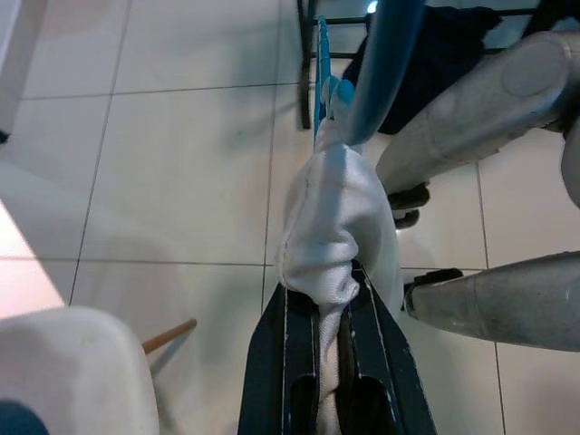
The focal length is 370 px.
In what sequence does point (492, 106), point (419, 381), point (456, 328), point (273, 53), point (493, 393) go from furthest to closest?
point (273, 53) > point (493, 393) > point (456, 328) > point (492, 106) > point (419, 381)

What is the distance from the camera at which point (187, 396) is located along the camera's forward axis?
0.856 m

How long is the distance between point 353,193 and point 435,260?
85.4cm

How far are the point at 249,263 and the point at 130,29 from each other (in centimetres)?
85.9

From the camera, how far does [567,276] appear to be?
35.3 cm

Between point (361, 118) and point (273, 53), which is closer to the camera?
point (361, 118)

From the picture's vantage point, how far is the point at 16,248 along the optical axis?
3.262 feet

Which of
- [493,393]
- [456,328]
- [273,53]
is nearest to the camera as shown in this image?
[456,328]

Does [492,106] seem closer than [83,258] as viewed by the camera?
Yes

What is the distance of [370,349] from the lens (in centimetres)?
7.0

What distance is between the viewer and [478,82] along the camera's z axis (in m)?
0.413

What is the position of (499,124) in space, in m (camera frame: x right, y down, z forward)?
(0.224, -0.099, 0.395)

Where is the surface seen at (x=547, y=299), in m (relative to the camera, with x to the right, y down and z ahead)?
(0.258, 0.084, 0.369)

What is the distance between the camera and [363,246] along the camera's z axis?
9.3 cm

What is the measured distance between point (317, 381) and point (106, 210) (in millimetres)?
1057

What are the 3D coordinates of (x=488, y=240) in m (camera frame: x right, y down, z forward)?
(0.459, 0.058, 0.861)

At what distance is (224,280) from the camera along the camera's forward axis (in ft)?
2.964

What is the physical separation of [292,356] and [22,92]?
1457 mm

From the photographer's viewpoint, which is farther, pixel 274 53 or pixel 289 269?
pixel 274 53

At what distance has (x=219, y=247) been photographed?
92.1 cm

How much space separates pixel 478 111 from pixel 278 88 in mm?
709

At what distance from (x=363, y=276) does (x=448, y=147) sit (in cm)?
43.0

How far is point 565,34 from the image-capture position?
34.2 cm
